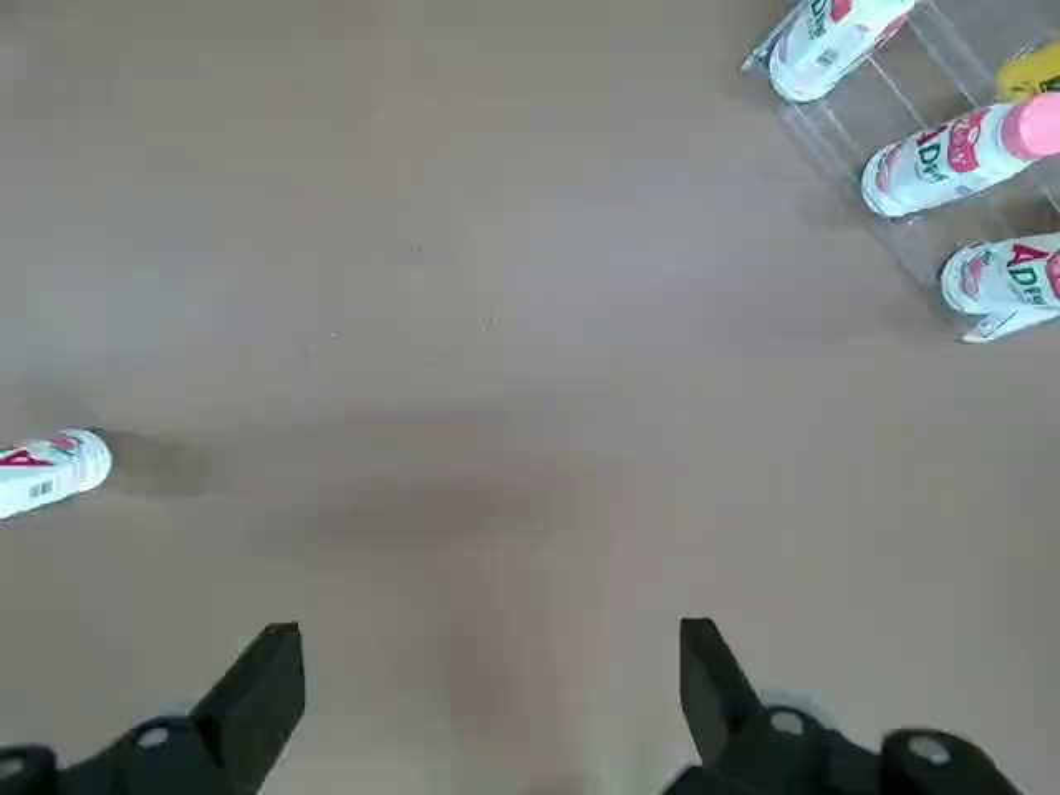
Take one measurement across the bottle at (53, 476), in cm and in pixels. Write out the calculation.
Physical span ≈ 6.0 cm
Edges: (41, 439), (61, 499)
Span in pixels = √((61 − 41)² + (499 − 439)²) = 63 px
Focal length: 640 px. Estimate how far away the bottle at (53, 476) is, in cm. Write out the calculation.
Depth = focal length × physical span / span in pixels = 640 × 6.0 / 63 = 61.0 cm
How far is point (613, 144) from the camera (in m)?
0.611
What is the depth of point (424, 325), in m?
0.644
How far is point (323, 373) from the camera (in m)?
0.656
